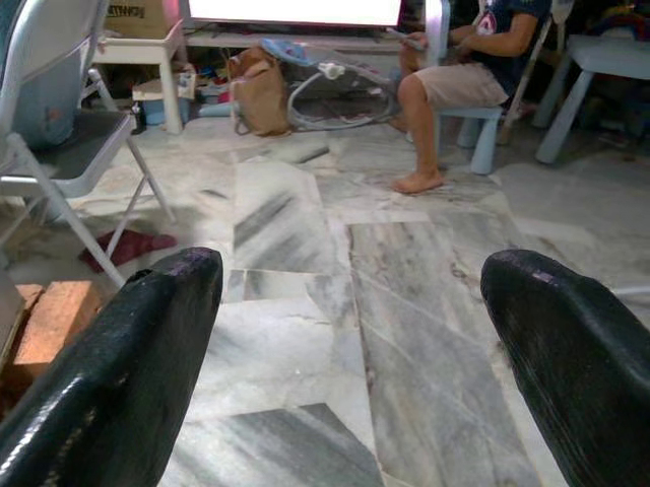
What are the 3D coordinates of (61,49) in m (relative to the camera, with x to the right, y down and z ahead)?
(-0.510, -0.371, 0.790)

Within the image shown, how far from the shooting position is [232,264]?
1.224 m

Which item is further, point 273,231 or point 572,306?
point 273,231

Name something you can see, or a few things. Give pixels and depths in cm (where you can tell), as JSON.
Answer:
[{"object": "red cloth", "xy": [127, 250]}, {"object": "tan bag", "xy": [260, 92]}, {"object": "person", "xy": [458, 71]}, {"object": "light blue stool", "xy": [485, 143]}, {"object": "white wire-framed seat", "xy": [326, 81]}, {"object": "white folding chair", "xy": [61, 143], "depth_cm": 92.9}]

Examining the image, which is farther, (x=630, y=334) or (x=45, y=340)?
(x=45, y=340)

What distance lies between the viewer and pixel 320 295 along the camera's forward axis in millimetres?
1145

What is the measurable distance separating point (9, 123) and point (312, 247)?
2.656ft

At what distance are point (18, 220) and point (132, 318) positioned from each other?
1.234 metres

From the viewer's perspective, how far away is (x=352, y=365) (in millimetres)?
980

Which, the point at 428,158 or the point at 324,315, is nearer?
the point at 324,315

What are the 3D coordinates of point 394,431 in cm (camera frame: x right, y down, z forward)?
(14.7, 40.4, 86.8)

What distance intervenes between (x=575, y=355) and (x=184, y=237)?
1.334 m

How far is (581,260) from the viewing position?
1.327m

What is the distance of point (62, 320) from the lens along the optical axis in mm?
801

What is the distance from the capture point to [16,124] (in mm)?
811

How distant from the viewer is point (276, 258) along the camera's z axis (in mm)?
1254

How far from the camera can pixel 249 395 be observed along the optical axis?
911 millimetres

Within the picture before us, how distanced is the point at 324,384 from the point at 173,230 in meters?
0.725
